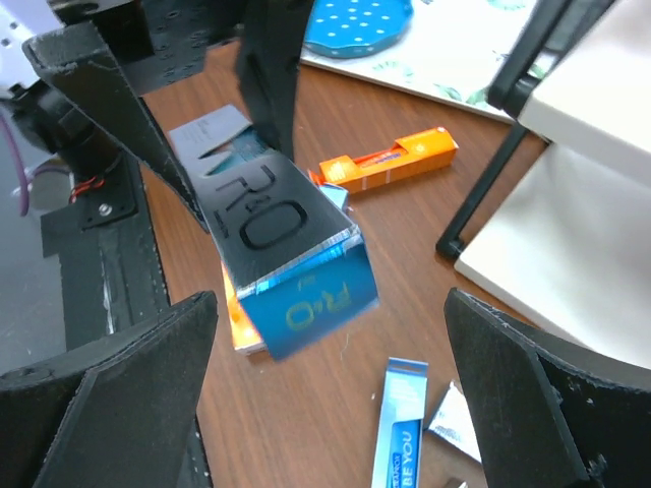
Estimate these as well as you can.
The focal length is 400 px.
How deep is the orange carton located at (425, 151) relative to the fingertips, in the gripper's pointing direction (mm)? Return JSON. Answer: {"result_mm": 305}
How far is the silver-blue toothpaste carton located at (397, 463) from where the fingertips are (mm)? Return JSON. Answer: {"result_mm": 238}
does the tool need to go right to center on the orange carton located at (425, 151)
Return JSON. Answer: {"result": true}
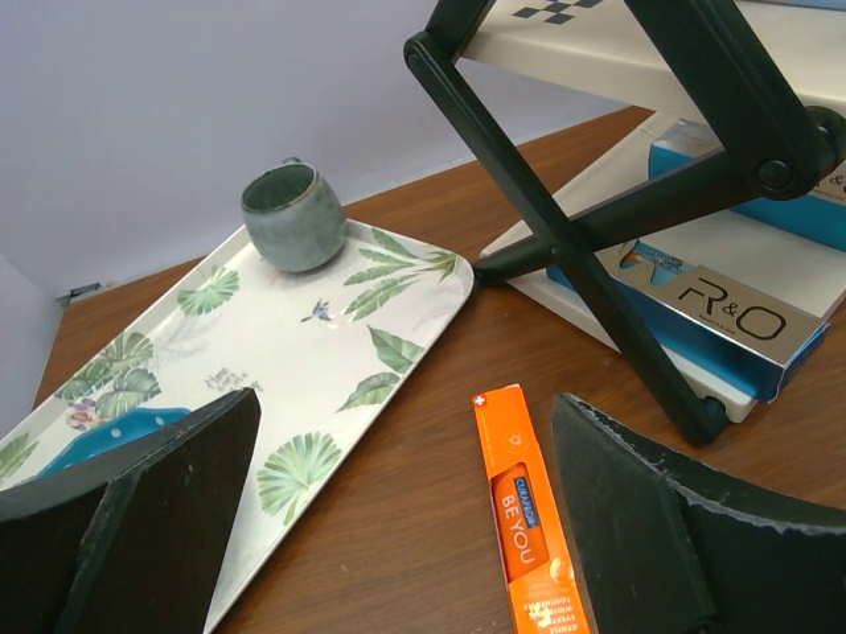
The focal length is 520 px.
How deep is the blue carton located at (735, 330) relative to the fingertips, in the gripper's pointing direction (mm)? Return JSON. Answer: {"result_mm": 123}
How far is the orange carton located at (545, 600) from where the fingertips are (mm)? Return JSON. Answer: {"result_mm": 195}
does the tool need to go right to center on the leaf-patterned tray located at (327, 340)
Return JSON. Answer: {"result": false}
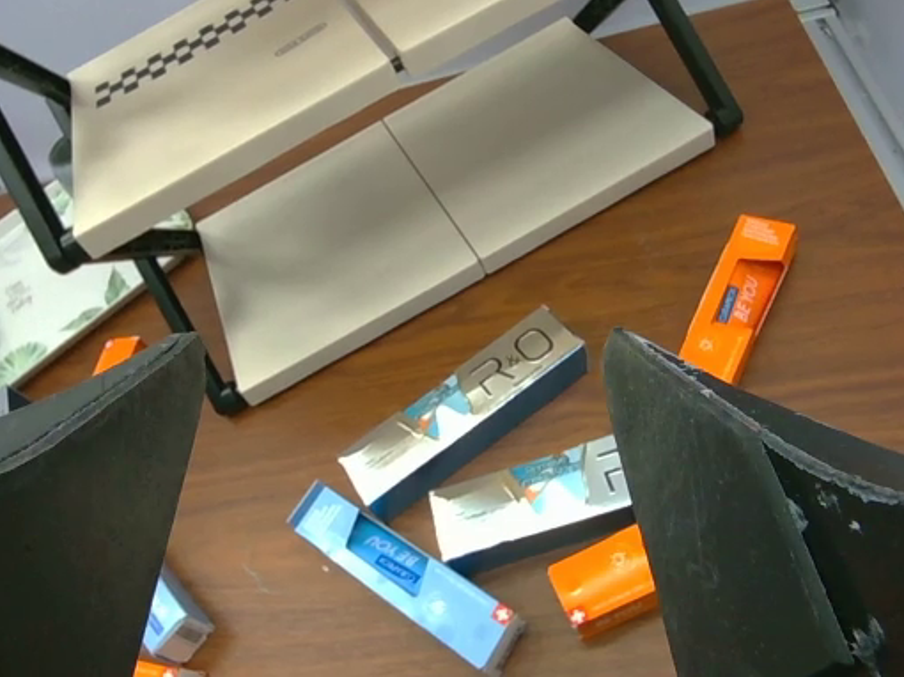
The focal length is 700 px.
How deep is the orange carton located at (757, 256) relative to the fingertips, in the gripper's pointing direction (mm)? Return JSON. Answer: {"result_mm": 236}
does the tool need to go right to center on the orange carton located at (757, 256)
Return JSON. Answer: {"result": true}
